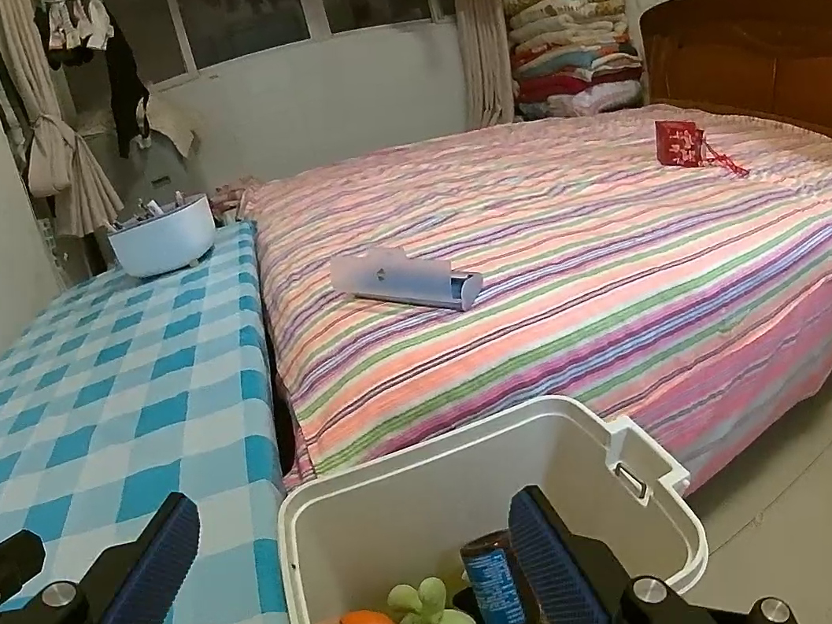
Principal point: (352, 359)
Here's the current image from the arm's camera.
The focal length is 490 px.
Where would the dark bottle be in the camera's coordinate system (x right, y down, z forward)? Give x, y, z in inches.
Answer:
(4.0, 6.0, 11.8)
